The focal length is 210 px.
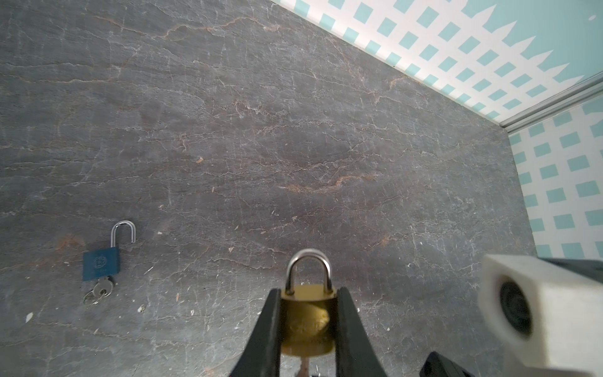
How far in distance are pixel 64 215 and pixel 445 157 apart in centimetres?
60.0

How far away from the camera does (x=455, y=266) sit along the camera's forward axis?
373 millimetres

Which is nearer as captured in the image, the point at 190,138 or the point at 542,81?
the point at 190,138

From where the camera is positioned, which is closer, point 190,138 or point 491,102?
point 190,138

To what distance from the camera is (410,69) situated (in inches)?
20.84

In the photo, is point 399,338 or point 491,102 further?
point 491,102

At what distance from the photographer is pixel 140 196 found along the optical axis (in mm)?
234

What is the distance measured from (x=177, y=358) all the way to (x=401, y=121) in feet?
1.594

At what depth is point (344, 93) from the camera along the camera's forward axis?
1.312ft

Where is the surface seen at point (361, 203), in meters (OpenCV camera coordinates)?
(0.092, 0.033, 0.340)

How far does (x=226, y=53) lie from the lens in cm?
33.1

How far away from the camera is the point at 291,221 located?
0.289m

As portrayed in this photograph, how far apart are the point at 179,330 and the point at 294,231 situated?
0.509 feet

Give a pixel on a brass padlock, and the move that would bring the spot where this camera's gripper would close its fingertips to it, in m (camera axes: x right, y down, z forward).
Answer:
(306,323), offset (0.001, -0.003, -0.018)

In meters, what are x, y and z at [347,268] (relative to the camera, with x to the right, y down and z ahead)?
(0.060, 0.114, 0.298)

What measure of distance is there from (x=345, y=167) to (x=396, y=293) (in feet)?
0.639

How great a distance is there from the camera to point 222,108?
11.87 inches

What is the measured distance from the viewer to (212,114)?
0.293m

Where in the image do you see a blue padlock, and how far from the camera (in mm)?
[100, 264], 199 mm
